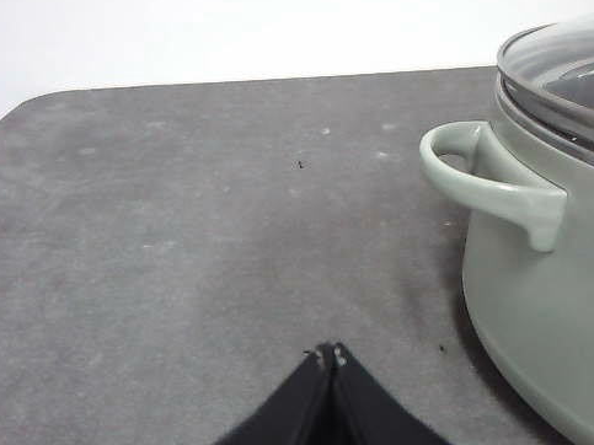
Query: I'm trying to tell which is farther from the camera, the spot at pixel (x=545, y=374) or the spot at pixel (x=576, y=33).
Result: the spot at pixel (x=576, y=33)
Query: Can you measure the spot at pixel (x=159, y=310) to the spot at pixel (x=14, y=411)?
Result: 3.6 inches
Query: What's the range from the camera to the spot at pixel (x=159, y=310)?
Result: 13.6 inches
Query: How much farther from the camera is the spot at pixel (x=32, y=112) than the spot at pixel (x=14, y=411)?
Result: 16.2 inches
